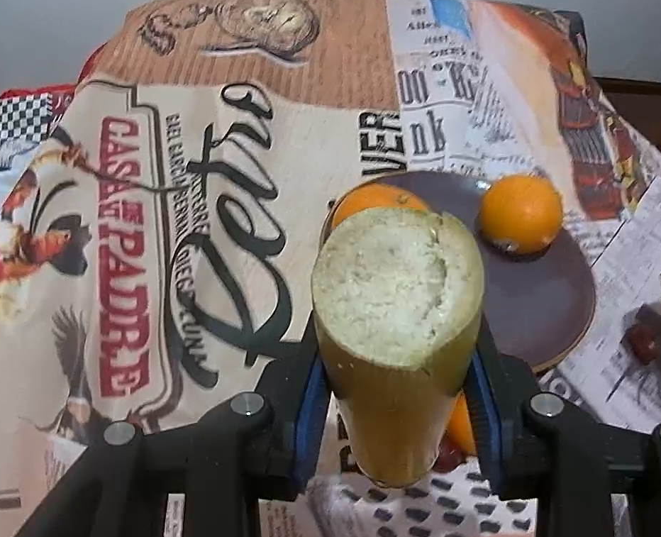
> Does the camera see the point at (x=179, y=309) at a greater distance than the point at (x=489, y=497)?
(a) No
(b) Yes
(b) Yes
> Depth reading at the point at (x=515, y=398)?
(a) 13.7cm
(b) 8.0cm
(b) 8.0cm
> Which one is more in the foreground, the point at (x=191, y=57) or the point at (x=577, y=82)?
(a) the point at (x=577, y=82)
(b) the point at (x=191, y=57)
(b) the point at (x=191, y=57)
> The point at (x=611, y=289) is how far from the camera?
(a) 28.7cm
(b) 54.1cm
(a) 28.7cm
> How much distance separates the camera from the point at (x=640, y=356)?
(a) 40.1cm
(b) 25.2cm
(b) 25.2cm
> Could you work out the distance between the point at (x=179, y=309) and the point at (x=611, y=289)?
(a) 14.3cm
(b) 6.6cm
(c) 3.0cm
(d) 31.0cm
(d) 31.0cm
